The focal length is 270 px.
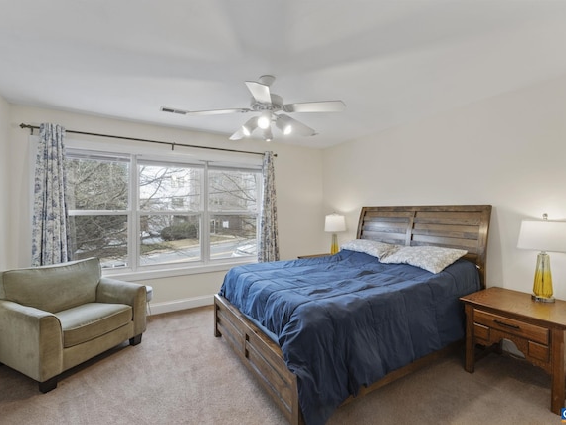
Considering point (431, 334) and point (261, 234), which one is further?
point (261, 234)

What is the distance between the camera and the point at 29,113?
116 inches

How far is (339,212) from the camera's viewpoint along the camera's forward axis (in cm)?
476

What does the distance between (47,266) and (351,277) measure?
2.97m

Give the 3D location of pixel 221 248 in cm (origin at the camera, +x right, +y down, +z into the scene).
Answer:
(-97, 56, 430)

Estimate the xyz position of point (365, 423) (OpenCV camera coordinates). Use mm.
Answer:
(529, 1356, 1779)

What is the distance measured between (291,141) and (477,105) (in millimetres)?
2501

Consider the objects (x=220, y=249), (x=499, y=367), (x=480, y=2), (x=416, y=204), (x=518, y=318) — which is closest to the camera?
(x=480, y=2)

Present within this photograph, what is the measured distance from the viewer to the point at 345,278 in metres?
2.57

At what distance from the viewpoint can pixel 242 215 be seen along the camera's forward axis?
14.7 ft

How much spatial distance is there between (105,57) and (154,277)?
2.61m

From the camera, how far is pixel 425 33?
1796mm

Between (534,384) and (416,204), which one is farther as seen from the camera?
(416,204)

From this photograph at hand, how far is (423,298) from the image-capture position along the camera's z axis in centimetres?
225

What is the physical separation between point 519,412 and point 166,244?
3.93m

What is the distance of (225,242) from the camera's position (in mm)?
4341

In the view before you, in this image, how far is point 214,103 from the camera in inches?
112

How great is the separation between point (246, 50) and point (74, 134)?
2516 millimetres

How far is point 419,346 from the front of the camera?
210 cm

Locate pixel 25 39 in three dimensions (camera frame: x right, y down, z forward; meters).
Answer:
(-1.73, -1.16, 1.81)

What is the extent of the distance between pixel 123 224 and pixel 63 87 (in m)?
1.70

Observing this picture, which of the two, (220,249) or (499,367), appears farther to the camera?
(220,249)

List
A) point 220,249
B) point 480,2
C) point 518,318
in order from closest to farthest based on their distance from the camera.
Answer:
point 480,2
point 518,318
point 220,249
